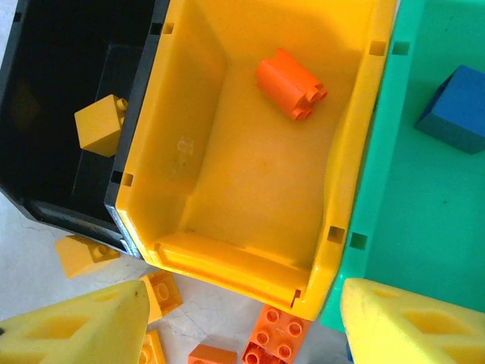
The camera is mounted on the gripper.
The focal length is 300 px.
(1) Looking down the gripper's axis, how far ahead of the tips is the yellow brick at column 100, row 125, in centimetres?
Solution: The yellow brick at column 100, row 125: 15.6 centimetres.
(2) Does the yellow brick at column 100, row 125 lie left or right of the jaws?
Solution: Pretty sure it's left.
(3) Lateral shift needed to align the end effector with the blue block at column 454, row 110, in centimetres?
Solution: Roughly 11.9 centimetres right.
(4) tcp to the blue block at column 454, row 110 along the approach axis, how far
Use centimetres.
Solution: It's 9.8 centimetres.
